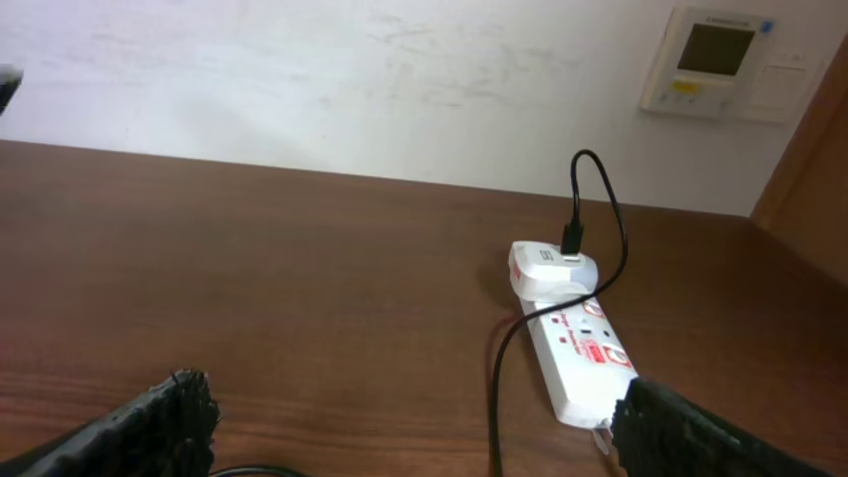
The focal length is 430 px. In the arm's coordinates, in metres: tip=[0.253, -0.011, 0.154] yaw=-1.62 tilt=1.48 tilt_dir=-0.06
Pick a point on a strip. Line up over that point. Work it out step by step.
Strip: at (582, 365)
Going straight down, the gripper lands: below the picture
Gap right in the picture ≈ 0.130 m
Gap up in the picture ≈ 0.155 m
Picture right, in the arm's axes = (cos(yaw), sin(yaw)) = (cos(-1.62), sin(-1.62)) = (-0.049, -0.999)
Picture up, in the arm's axes = (-sin(yaw), cos(yaw)) = (0.999, -0.049)
Move = gap right × picture right + gap up × picture up = 0.130 × (-0.049, -0.999) + 0.155 × (0.999, -0.049) = (0.148, -0.137) m
New position = tip + move = (0.253, -0.011) + (0.148, -0.137) = (0.401, -0.148) m
Distance to move = √(0.148² + (-0.137)²) = 0.202 m
Lined up before the move (within 0.02 m)? 0.202 ≥ 0.02, so no
